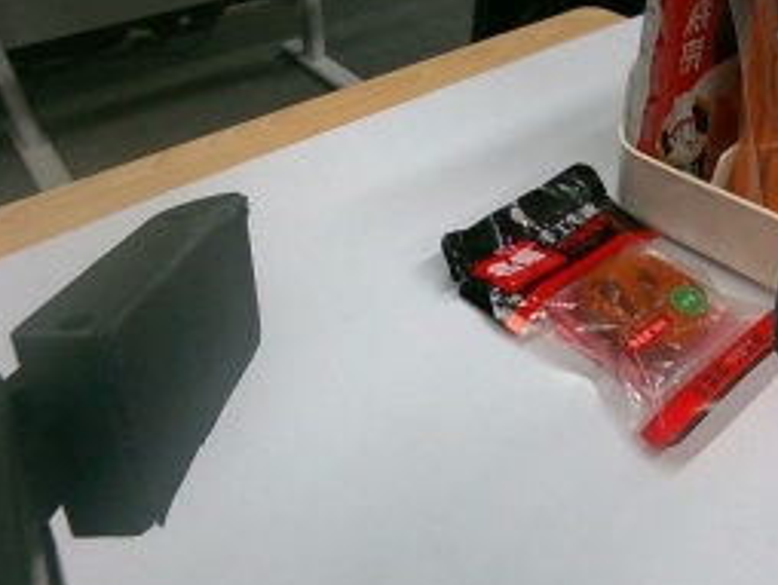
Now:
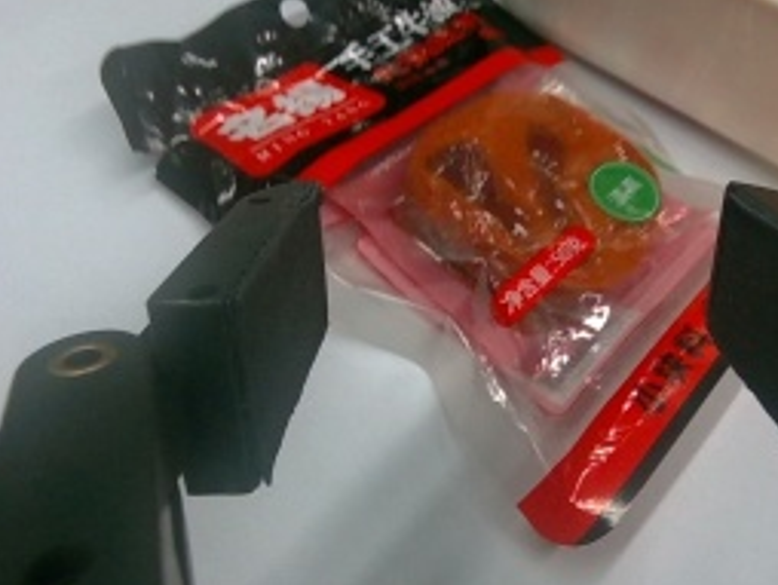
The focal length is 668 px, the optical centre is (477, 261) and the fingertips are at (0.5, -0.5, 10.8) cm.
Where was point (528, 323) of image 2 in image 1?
[642, 358]
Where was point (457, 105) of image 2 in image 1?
[603, 260]
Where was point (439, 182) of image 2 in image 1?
[597, 294]
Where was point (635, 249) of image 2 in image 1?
[695, 327]
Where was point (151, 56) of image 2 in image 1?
[458, 237]
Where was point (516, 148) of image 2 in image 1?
[633, 280]
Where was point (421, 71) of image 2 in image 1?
[582, 244]
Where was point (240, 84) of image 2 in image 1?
[495, 250]
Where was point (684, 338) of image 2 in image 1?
[720, 368]
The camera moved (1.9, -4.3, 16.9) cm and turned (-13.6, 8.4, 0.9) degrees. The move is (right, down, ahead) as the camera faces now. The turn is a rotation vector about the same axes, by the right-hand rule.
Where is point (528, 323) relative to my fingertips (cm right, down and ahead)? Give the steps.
Same point in image 1: (642, 358)
Lens distortion: small
Without the rotation = (642, 358) rotated by (13.6, -8.4, -0.9) degrees = (540, 196)
Disparity in y = 196 − 323 = -127 px
Pixels from centre = 196 − 261 = -65 px
Depth = (focal length × move down − pixels from centre × move ahead) / disparity = (668 × (-4.3) − (-65) × 16.9) / (-127) = (-2872.4 − (-1098.5)) / (-127) = -1773.9 / (-127) = 14.0 cm
Right of the camera = (x − centre x) × depth / focal length = (528 − 477) × 14.0 / 668 = 1.1 cm
Down from the camera = (y − centre y) × depth / focal length = (323 − 261) × 14.0 / 668 = 1.3 cm
Offset = (right, down, depth) − fingertips = (1.1, 1.3, 14.0) − (0.5, -0.5, 10.8) = (0.6, 1.8, 3.2) cm
Between the fingers? no
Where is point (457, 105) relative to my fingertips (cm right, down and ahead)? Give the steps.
Same point in image 1: (603, 260)
Lens distortion: small
Without the rotation = (603, 260) rotated by (13.6, -8.4, -0.9) degrees = (504, 98)
Disparity in x = 504 − 457 = 47 px
Pixels from centre = 504 − 477 = 27 px
Depth = (focal length × move right − pixels from centre × move ahead) / disparity = (668 × 1.9 − 27 × 16.9) / 47 = (1269.2 − 456.3) / 47 = 812.9 / 47 = 17.3 cm
Right of the camera = (x − centre x) × depth / focal length = (457 − 477) × 17.3 / 668 = -0.5 cm
Down from the camera = (y − centre y) × depth / focal length = (105 − 261) × 17.3 / 668 = -4.0 cm
Offset = (right, down, depth) − fingertips = (-0.5, -4.0, 17.3) − (0.5, -0.5, 10.8) = (-1.0, -3.5, 6.5) cm
Between the fingers? no
